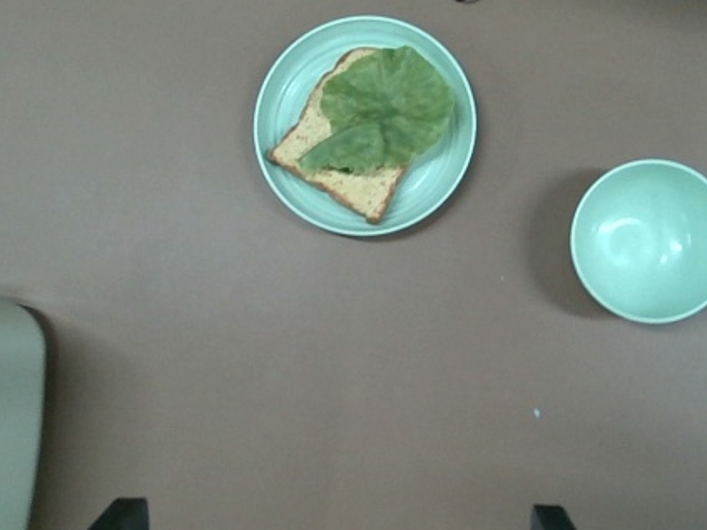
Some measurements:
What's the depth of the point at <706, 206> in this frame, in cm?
53.2cm or so.
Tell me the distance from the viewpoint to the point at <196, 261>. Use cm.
Maybe 61.1cm.
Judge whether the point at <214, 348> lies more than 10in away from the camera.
yep
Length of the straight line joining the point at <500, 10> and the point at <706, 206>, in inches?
It comes to 10.1in.
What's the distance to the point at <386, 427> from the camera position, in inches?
It's roughly 22.9in from the lens.
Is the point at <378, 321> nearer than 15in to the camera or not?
nope
